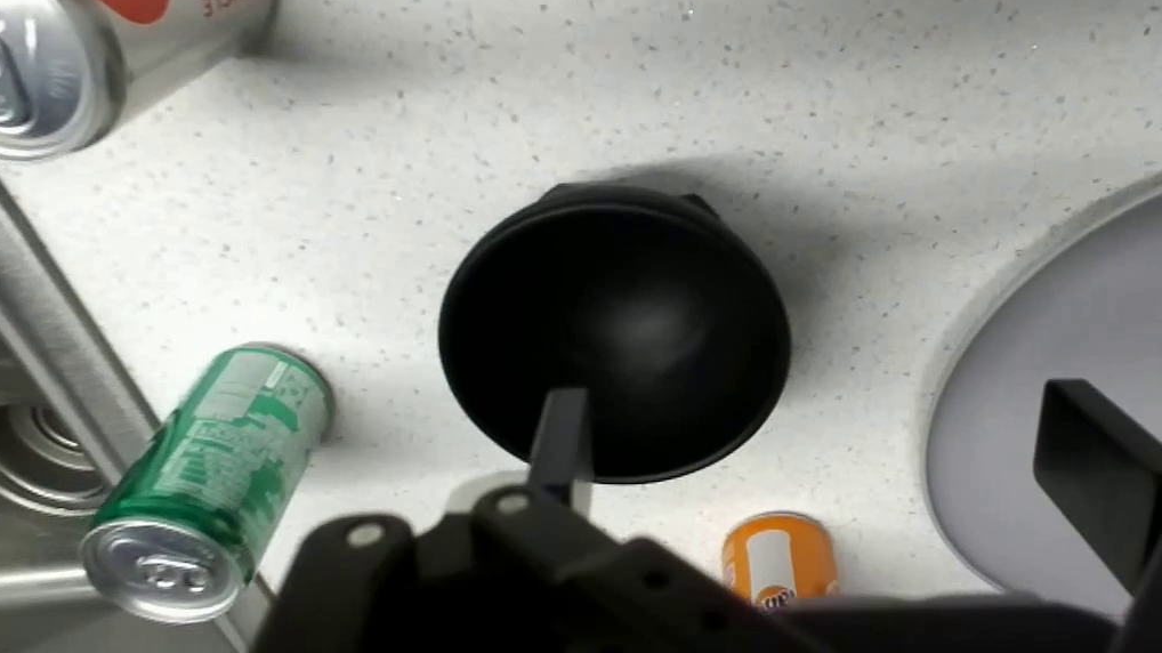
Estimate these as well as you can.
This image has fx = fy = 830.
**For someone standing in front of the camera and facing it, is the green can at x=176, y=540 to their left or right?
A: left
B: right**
B

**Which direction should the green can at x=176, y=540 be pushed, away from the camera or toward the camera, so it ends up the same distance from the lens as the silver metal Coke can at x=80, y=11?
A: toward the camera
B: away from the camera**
A

